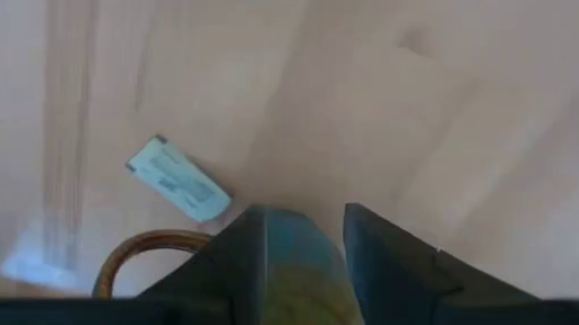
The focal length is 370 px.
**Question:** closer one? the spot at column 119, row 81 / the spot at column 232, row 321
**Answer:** The spot at column 232, row 321

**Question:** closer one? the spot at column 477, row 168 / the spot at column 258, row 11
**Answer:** The spot at column 258, row 11

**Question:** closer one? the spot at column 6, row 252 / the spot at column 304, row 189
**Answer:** The spot at column 304, row 189

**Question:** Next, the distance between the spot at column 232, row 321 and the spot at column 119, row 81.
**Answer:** Approximately 16.2 cm

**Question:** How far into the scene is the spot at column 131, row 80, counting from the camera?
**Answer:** Approximately 18.7 cm

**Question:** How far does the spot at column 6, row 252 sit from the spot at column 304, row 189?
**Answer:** Approximately 23.2 cm

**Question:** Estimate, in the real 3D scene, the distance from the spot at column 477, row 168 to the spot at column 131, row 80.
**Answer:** Approximately 19.8 cm

